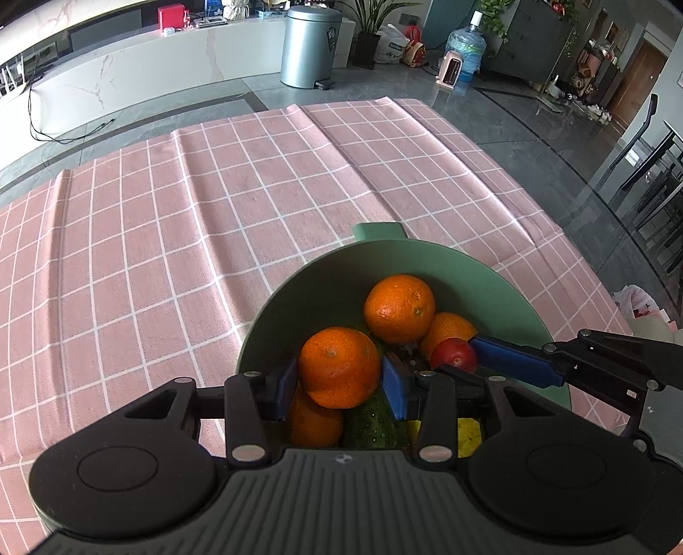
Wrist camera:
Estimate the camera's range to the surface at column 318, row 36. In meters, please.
1.046 meters
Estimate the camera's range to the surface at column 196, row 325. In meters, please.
0.220 meters
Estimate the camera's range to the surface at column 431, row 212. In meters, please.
0.332 meters
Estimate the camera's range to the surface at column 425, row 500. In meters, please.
0.047 meters
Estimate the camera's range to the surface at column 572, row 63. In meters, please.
2.444 meters
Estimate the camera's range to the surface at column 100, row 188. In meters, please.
0.272 meters
